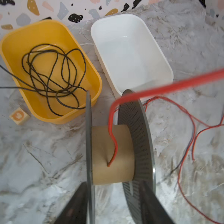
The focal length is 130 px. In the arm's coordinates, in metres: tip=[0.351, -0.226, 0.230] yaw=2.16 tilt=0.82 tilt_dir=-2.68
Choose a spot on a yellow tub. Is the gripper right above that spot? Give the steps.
Yellow tub: pixel (15, 44)
Spot straight below the gripper: (105, 180)
Error right in the image ≈ -0.221 m
Error up in the image ≈ 0.287 m
Image right, in the arm's axes = (cos(yaw), sin(yaw)) = (cos(2.16), sin(2.16)) = (-0.556, 0.831)
Image up, in the arm's axes = (-sin(yaw), cos(yaw)) = (-0.831, -0.556)
Move = error right × image right + error up × image up = -0.221 × (-0.556, 0.831) + 0.287 × (-0.831, -0.556) = (-0.116, -0.343) m
Goal = tip + move = (0.351, -0.226) + (-0.116, -0.343) = (0.235, -0.569) m
Length of the move = √((-0.116)² + (-0.343)²) = 0.362 m
Lined up (within 0.02 m)? 0.362 ≥ 0.02, so no
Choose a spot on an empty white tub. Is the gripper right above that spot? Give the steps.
Empty white tub: pixel (166, 65)
Spot straight below the gripper: (105, 180)
Error right in the image ≈ 0.164 m
Error up in the image ≈ 0.250 m
Image right, in the arm's axes = (cos(yaw), sin(yaw)) = (cos(2.16), sin(2.16)) = (-0.556, 0.831)
Image up, in the arm's axes = (-sin(yaw), cos(yaw)) = (-0.831, -0.556)
Move = error right × image right + error up × image up = 0.164 × (-0.556, 0.831) + 0.250 × (-0.831, -0.556) = (-0.299, -0.003) m
Goal = tip + move = (0.351, -0.226) + (-0.299, -0.003) = (0.052, -0.229) m
Length of the move = √((-0.299)² + (-0.003)²) = 0.299 m
Lined up (within 0.02 m)? 0.299 ≥ 0.02, so no
